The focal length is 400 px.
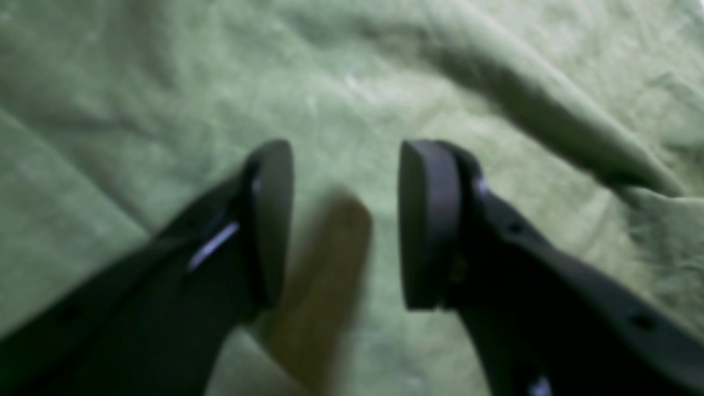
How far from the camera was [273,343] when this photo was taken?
0.363ft

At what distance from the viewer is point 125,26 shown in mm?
94

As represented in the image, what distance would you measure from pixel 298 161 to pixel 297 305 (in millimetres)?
41

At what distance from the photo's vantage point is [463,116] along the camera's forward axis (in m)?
0.154

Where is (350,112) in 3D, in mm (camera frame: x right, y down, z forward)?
(0, -27, 126)

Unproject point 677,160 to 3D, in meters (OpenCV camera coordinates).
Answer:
(0.185, -0.022, 0.225)

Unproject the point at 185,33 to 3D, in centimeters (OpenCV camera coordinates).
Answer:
(-4.3, -4.2, 10.2)

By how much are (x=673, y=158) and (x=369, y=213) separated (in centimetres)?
20.3

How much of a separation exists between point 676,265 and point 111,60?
266 mm

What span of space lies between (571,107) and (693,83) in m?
0.121

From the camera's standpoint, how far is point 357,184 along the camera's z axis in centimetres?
12.5

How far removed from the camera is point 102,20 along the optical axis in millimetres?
92

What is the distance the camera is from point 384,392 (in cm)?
12.5

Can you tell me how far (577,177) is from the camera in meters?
0.189

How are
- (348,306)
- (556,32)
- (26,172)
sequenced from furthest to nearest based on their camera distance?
(556,32) → (348,306) → (26,172)

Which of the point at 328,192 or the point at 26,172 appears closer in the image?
the point at 26,172

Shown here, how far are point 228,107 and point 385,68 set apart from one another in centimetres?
5.6

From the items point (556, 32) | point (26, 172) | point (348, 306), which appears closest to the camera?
point (26, 172)

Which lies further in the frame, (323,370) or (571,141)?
(571,141)

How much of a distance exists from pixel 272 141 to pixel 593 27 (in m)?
0.180

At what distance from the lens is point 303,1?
118 mm

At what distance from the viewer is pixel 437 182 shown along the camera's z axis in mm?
88
